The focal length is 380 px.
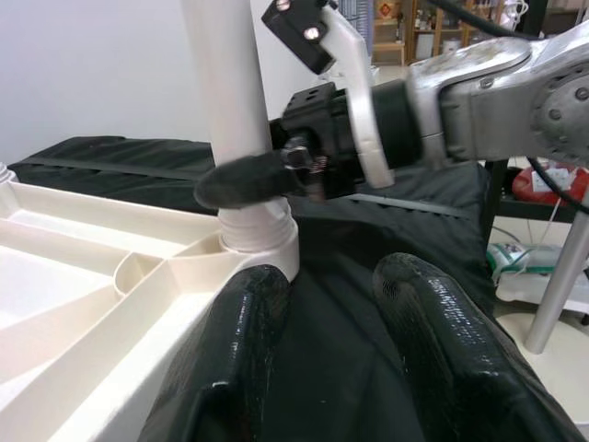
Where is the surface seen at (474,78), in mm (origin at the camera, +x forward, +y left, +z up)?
(178, -85, 69)

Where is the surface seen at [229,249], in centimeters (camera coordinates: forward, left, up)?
(23.9, 4.4, -1.8)

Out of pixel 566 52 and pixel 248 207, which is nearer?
pixel 566 52

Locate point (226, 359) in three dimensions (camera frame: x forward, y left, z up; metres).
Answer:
(0.062, 0.012, -0.023)

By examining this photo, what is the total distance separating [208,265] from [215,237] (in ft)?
0.102

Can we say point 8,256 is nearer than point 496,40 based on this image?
No

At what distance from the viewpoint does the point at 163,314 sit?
218 millimetres

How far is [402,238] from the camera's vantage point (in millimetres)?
284

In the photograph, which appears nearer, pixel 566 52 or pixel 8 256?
pixel 566 52

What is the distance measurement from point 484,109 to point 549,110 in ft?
0.089

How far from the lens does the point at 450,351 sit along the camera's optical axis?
0.061 metres

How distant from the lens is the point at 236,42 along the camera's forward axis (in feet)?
0.612

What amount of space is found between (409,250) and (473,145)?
10.0 centimetres

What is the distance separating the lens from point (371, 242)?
28.3cm

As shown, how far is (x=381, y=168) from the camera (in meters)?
0.198

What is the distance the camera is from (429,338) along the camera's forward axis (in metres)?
0.067

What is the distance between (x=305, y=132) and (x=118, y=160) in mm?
414

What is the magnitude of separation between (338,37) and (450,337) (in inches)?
6.20

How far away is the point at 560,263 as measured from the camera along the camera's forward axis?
2.725 feet

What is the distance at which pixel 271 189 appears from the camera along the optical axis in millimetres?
200

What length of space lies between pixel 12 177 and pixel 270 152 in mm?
317
